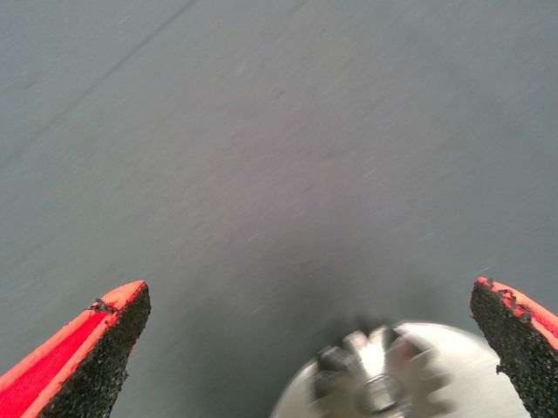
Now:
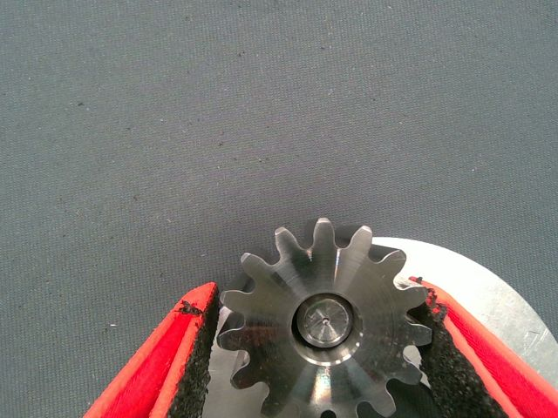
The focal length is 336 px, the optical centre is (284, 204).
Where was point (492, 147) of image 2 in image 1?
[497, 253]
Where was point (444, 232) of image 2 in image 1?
[462, 319]
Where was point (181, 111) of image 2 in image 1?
[265, 232]
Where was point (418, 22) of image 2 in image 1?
[436, 159]
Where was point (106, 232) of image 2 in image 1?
[213, 321]
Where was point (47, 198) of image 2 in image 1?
[171, 295]
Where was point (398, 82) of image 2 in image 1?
[422, 205]
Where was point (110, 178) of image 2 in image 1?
[215, 281]
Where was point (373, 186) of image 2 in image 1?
[406, 285]
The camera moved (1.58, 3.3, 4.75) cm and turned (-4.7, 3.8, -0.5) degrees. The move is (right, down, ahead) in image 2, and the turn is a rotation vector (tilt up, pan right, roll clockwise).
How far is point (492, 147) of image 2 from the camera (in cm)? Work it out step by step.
Match in image 1: (497, 253)
Lens distortion: small
Without the rotation = (497, 253) rotated by (4.7, -3.8, 0.5) degrees = (465, 225)
Shift in y = 225 - 147 = 78 px
Pixels from centre = 225 - 204 = 21 px
Depth = (focal length * move down - pixels from centre * move ahead) / shift = (336 * 3.3 - 21 * 4.75) / 78 = (1108.8 - 99.75) / 78 = 1009.05 / 78 = 12.9 cm
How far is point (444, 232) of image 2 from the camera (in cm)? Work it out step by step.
Match in image 1: (462, 319)
Lens distortion: small
Without the rotation = (462, 319) rotated by (4.7, -3.8, 0.5) degrees = (430, 287)
Shift in y = 287 - 232 = 55 px
Pixels from centre = 287 - 204 = 83 px
Depth = (focal length * move down - pixels from centre * move ahead) / shift = (336 * 3.3 - 83 * 4.75) / 55 = (1108.8 - 394.25) / 55 = 714.55 / 55 = 13.0 cm
